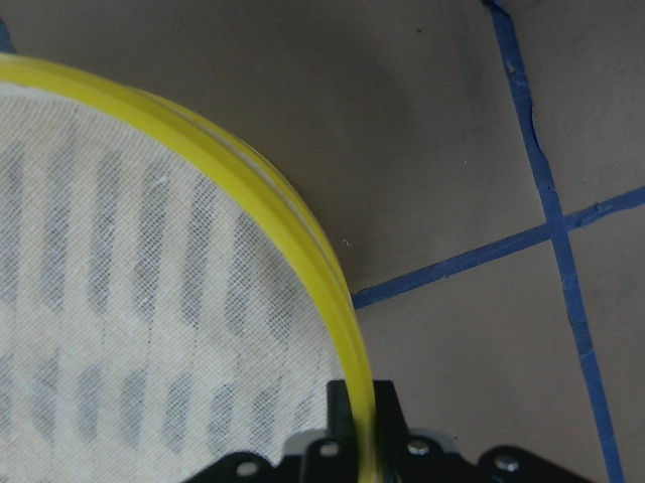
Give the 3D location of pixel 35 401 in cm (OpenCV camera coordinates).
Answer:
(-11.2, 6.2, 18.1)

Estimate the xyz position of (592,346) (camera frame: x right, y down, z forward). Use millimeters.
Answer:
(164, 65, 287)

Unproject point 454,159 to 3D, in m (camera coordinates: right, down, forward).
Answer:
(0.071, -0.045, 0.257)

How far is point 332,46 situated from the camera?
24.1cm

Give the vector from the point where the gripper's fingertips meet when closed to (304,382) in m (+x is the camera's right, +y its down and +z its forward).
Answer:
(-0.019, -0.004, 0.018)

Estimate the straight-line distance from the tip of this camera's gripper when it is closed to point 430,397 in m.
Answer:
0.144

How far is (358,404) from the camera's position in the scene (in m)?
0.140

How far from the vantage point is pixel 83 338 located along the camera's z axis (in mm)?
176

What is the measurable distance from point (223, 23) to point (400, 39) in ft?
0.298

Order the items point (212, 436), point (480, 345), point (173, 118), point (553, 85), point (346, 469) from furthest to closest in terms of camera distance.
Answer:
point (480, 345) > point (553, 85) > point (212, 436) > point (173, 118) > point (346, 469)

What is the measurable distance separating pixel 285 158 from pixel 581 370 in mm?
222

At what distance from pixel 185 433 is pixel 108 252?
7.7cm

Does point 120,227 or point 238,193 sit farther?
point 120,227

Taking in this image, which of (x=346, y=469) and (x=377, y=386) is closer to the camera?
(x=346, y=469)

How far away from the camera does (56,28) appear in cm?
23.1

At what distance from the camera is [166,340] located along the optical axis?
178mm

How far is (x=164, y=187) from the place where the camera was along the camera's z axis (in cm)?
16.9

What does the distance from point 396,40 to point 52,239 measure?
185 millimetres

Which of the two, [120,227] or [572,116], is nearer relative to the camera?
[120,227]

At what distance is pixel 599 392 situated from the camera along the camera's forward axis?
29.4cm

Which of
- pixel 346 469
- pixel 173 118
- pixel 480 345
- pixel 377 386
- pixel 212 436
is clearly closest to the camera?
pixel 346 469

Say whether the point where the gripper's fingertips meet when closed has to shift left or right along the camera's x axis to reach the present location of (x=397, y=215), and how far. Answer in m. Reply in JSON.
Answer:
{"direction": "right", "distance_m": 0.029}

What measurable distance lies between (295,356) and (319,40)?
160 mm

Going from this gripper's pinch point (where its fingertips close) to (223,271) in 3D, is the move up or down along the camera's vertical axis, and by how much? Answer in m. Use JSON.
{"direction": "up", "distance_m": 0.046}

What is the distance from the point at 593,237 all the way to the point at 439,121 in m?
0.114

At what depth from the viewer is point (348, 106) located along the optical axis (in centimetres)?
24.8

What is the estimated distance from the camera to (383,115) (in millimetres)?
250
